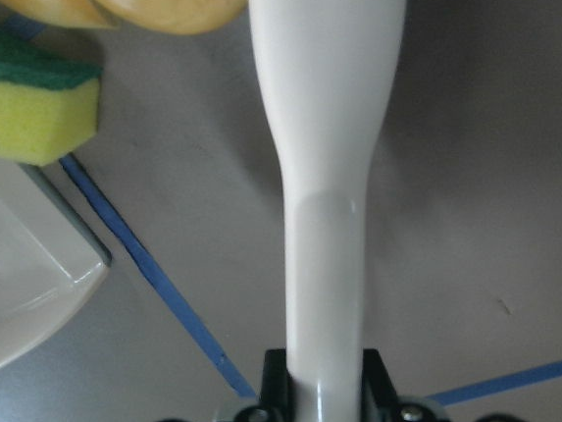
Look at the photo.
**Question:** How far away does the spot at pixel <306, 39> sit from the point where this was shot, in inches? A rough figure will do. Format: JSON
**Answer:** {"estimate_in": 4}

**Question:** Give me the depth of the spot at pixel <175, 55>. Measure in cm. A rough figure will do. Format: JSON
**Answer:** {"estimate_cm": 17}

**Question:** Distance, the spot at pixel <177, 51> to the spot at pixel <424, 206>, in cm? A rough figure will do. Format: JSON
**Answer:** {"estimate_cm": 11}

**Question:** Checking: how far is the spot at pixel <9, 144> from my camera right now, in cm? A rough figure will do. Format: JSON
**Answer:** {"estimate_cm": 15}

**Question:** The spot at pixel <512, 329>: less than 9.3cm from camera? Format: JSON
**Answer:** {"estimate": false}

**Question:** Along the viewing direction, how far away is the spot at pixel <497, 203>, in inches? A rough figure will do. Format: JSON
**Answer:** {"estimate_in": 7}

